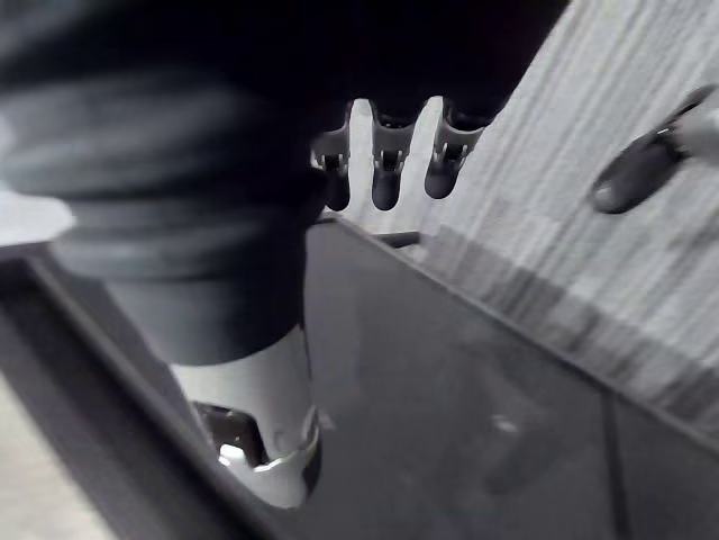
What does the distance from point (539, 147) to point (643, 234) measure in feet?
0.640

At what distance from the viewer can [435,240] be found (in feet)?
2.141

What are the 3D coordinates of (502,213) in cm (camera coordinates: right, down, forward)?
(26.1, -11.9, 57.6)

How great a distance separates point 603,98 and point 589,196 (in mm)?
136

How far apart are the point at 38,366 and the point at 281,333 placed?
0.504 ft

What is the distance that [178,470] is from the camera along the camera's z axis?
13.2 cm

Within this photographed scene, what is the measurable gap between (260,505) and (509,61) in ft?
0.535

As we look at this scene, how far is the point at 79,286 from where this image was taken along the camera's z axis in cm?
19.2

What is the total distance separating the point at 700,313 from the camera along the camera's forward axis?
46.3cm

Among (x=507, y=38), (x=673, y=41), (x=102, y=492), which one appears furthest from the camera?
(x=673, y=41)

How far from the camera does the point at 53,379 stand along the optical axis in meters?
0.144

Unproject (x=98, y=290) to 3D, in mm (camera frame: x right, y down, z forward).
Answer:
(-146, 5, 194)

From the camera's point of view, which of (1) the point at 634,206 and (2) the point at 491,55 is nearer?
(2) the point at 491,55

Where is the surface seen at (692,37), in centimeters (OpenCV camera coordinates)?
(43.9, -31.4, 40.8)

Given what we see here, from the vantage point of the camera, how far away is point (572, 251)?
0.532 metres

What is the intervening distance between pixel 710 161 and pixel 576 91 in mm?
195

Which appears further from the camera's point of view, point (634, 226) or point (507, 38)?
point (634, 226)

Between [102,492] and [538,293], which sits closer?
[102,492]

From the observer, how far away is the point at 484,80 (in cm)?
7.5

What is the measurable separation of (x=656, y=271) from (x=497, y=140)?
30.7 centimetres

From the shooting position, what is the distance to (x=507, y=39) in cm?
6.3

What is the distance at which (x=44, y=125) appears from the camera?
0.038 meters

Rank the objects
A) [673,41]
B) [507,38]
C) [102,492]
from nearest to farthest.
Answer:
[507,38] < [102,492] < [673,41]
